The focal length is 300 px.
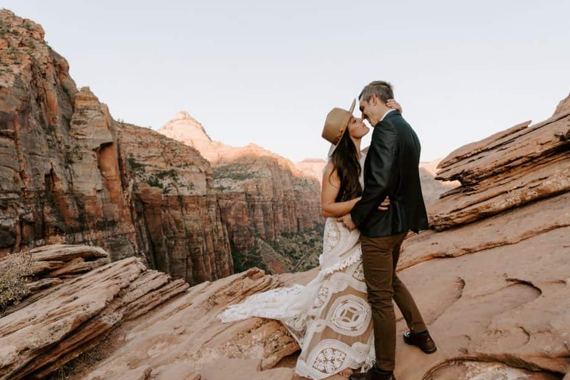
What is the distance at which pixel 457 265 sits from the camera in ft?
13.7

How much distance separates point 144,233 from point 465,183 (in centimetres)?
2543

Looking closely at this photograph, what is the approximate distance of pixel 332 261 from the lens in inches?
106

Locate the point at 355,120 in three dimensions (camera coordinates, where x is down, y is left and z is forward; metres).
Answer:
(-0.57, -0.59, 2.48)

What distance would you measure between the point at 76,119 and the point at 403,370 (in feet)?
78.9

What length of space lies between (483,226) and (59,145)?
69.1ft

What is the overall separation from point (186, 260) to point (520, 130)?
2966 centimetres

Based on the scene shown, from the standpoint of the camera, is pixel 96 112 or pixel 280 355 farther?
pixel 96 112

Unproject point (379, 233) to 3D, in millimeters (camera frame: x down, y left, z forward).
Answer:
(335, -725, 2250)

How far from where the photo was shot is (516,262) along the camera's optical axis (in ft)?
11.0

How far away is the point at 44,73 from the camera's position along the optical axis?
17.4 m

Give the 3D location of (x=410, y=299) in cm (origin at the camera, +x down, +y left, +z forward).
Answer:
(96, -109, 253)

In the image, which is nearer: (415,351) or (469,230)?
(415,351)

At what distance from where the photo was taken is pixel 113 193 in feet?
68.8

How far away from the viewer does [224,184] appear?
184 ft

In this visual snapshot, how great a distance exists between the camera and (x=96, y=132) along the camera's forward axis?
20376mm

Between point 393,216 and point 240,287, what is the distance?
157 inches

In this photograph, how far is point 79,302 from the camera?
374 centimetres

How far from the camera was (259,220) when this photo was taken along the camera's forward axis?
187 ft

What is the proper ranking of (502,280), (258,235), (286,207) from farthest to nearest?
(286,207)
(258,235)
(502,280)

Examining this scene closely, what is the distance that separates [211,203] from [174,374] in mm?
32176

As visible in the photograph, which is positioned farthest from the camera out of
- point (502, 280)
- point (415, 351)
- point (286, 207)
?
point (286, 207)

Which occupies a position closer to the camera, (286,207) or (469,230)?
(469,230)
